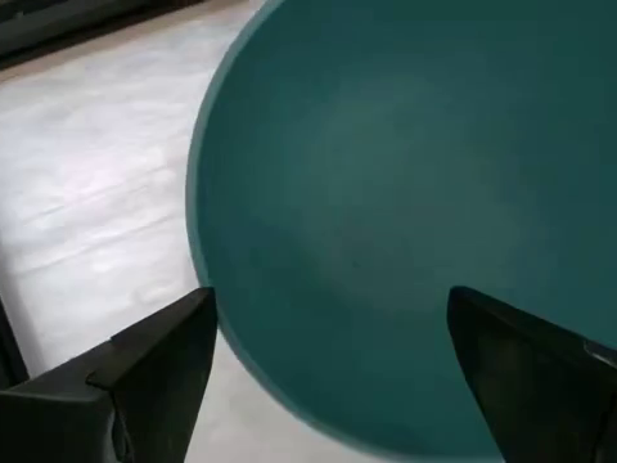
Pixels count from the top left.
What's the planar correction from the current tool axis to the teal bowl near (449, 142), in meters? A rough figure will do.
The move is 0.06 metres to the right and 0.03 metres up.
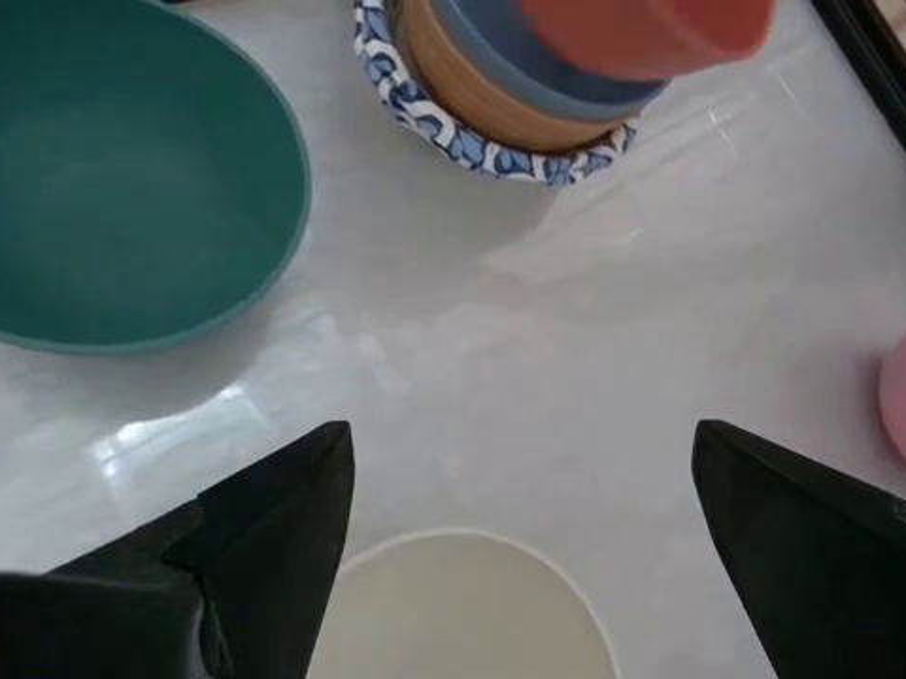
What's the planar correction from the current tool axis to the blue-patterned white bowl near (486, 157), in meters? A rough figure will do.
The move is 0.00 metres to the left and 0.04 metres up.
